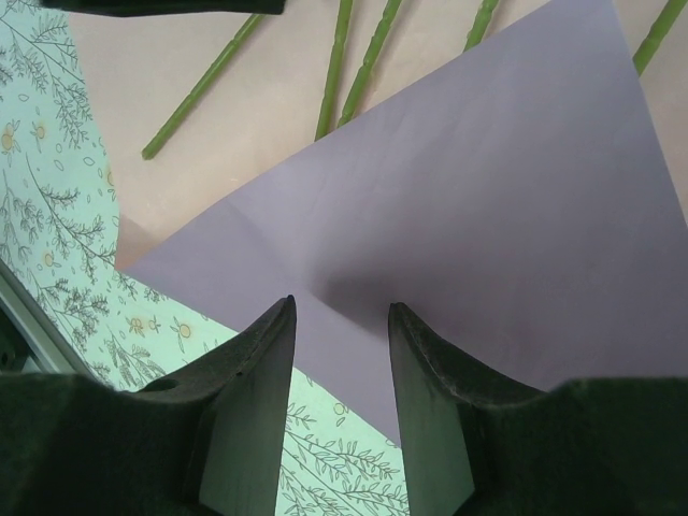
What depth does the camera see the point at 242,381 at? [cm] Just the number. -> 7.8
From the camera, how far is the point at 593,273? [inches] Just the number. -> 5.9
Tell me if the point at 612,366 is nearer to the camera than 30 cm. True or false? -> true
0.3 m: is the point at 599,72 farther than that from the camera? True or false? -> false
